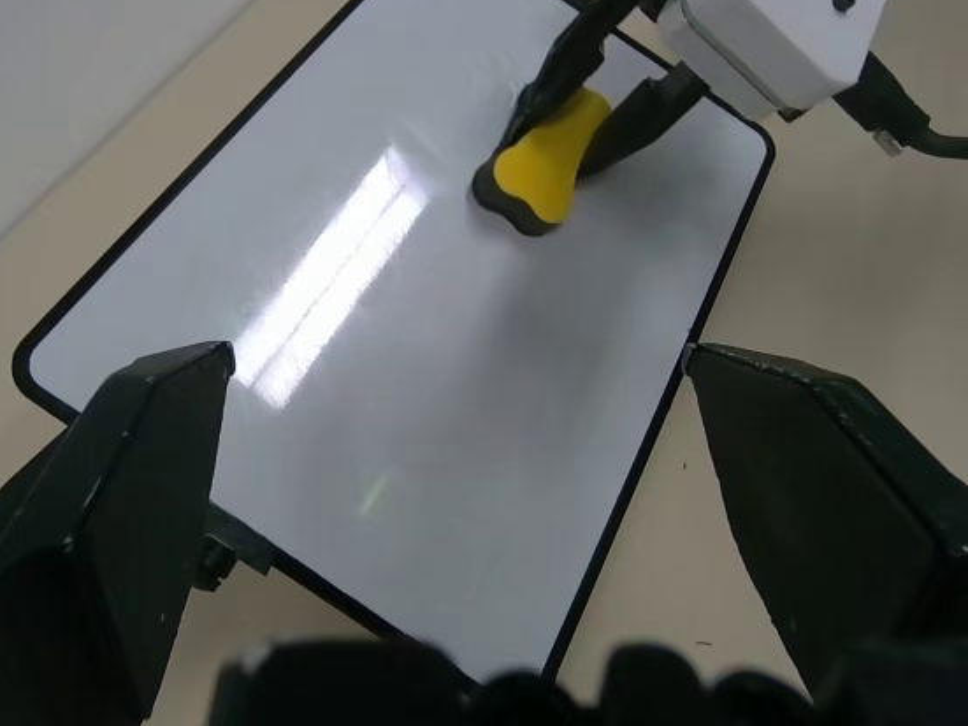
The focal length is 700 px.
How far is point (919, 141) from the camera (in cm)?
18.7
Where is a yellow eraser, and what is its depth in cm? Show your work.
Pixel: (547, 173)
Edge pixels: (500, 213), (607, 118)
Size in the image = √((607 − 500)² + (213 − 118)²) = 143 px
Physical size ≈ 5.7 cm
Depth = focal length × physical size / size in the image = 700 × 5.7 / 143 = 27.9 cm
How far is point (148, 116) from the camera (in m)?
0.35
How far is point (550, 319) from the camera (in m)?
0.26
